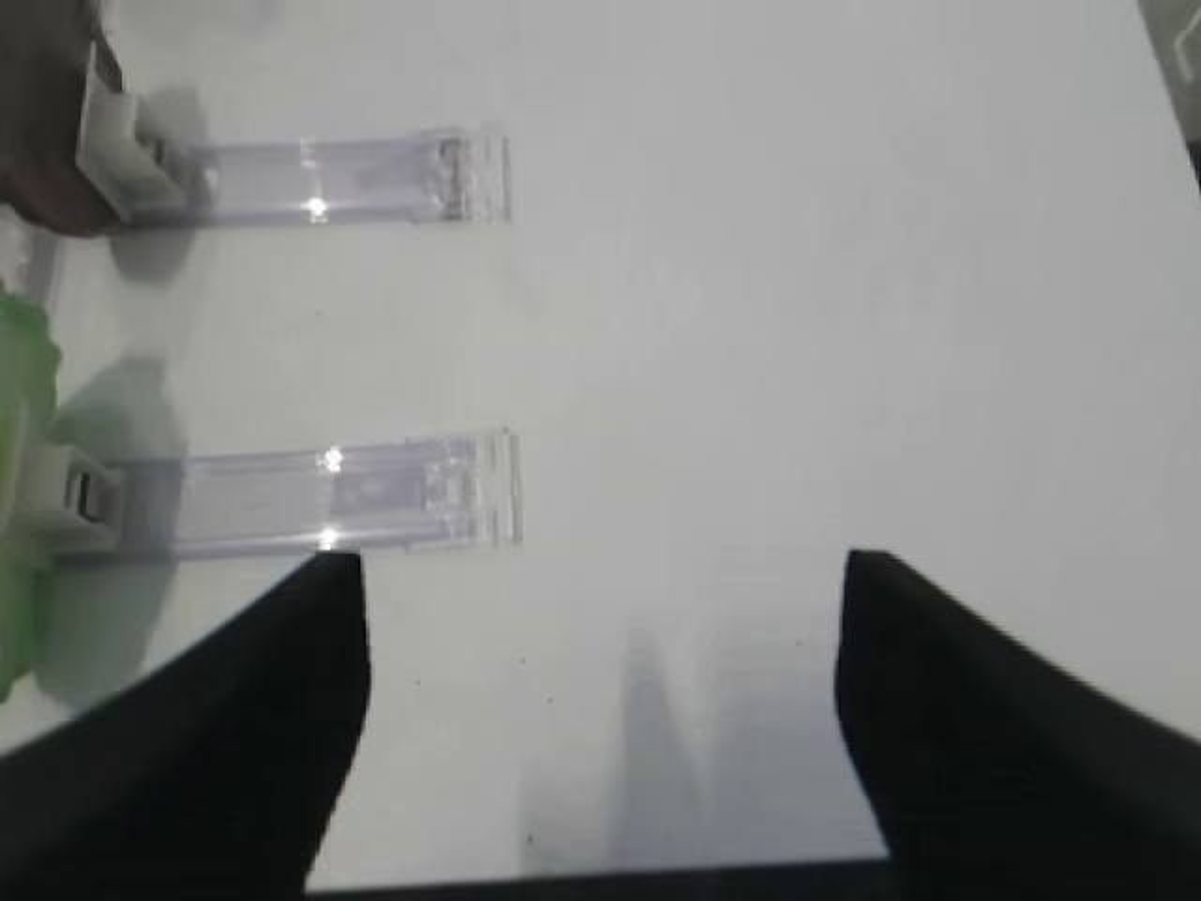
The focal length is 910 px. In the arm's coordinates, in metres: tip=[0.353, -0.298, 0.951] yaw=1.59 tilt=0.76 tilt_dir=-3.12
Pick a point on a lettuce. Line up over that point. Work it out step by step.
Lettuce: at (17, 385)
Where the gripper would land: (600, 714)
Offset right in the picture ≈ -0.169 m
Offset up in the picture ≈ 0.087 m
Picture right, in the arm's axes = (cos(yaw), sin(yaw)) = (cos(1.59), sin(1.59)) = (-0.019, 1.000)
Picture up, in the arm's axes = (-sin(yaw), cos(yaw)) = (-1.000, -0.019)
Move = offset right * picture right + offset up * picture up = -0.169 * (-0.019, 1.000) + 0.087 * (-1.000, -0.019) = (-0.084, -0.171) m
Goal = tip + move = (0.353, -0.298) + (-0.084, -0.171) = (0.269, -0.469) m
Distance to move = sqrt((-0.084)^2 + (-0.171)^2) = 0.191 m
Lined up before moving (within 0.02 m)? 0.191 >= 0.02, so no
